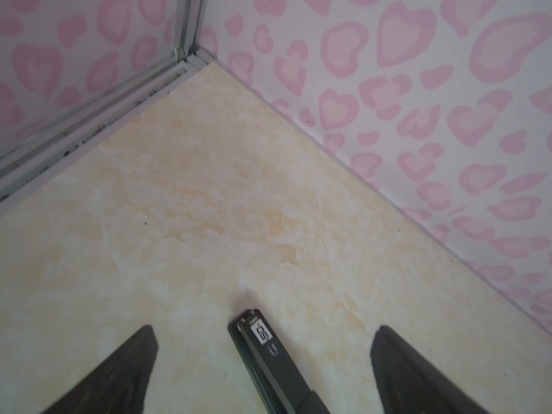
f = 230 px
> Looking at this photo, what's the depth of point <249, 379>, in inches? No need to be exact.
The estimated depth of point <249, 379> from the camera is 9 inches.
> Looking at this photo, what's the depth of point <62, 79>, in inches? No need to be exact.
The estimated depth of point <62, 79> from the camera is 11 inches.
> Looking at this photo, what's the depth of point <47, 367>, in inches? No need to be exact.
The estimated depth of point <47, 367> from the camera is 7 inches.
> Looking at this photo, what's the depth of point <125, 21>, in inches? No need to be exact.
The estimated depth of point <125, 21> from the camera is 12 inches.
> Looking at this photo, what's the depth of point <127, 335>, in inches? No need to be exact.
The estimated depth of point <127, 335> from the camera is 8 inches.
